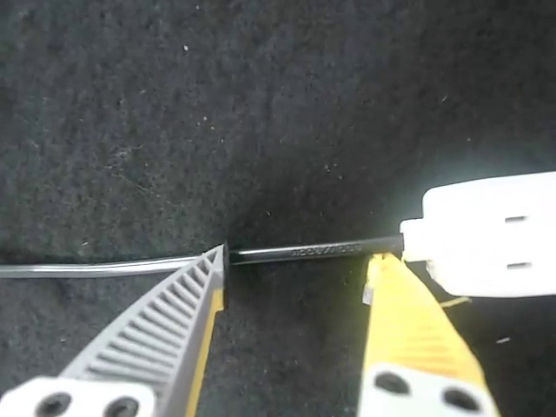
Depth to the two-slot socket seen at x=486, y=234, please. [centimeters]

9.8 centimeters.

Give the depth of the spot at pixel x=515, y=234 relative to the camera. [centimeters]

9.7 centimeters.

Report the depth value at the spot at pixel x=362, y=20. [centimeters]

11.1 centimeters.

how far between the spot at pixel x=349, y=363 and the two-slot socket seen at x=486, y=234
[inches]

2.3 inches.

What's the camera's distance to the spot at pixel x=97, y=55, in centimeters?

11.7 centimeters.

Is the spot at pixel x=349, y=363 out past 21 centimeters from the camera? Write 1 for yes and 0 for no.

0

